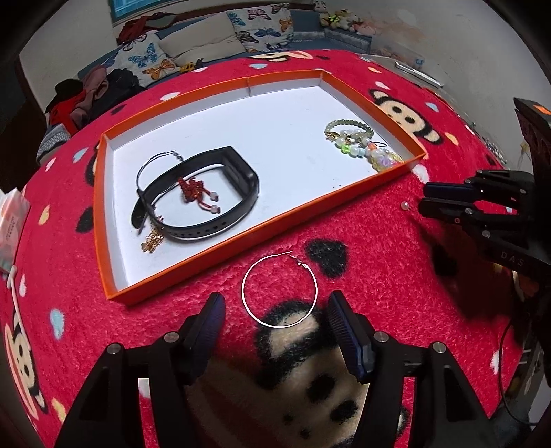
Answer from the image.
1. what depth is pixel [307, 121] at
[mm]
206
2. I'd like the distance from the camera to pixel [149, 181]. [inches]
6.4
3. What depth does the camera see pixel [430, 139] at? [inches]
8.8
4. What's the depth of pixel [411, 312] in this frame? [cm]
12.8
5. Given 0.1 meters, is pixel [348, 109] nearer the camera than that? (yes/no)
no
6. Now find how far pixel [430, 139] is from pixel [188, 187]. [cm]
32.2
